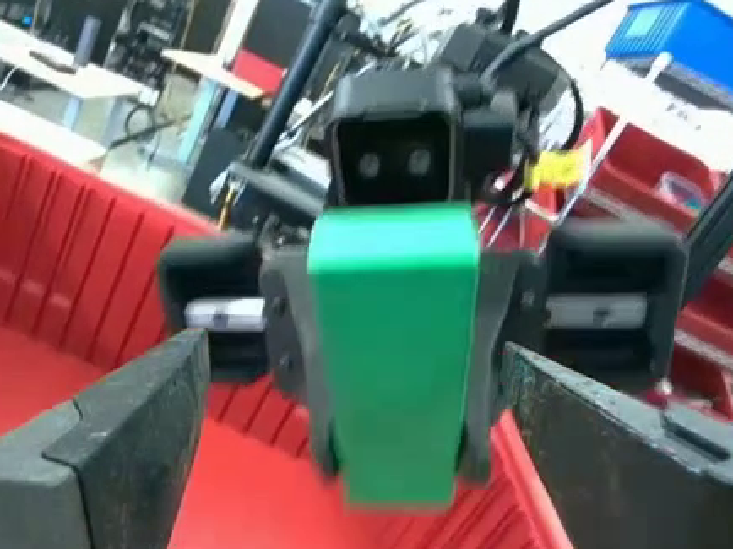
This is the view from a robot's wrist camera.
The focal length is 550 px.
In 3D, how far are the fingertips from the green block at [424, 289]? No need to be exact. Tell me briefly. About 3 cm straight-line.
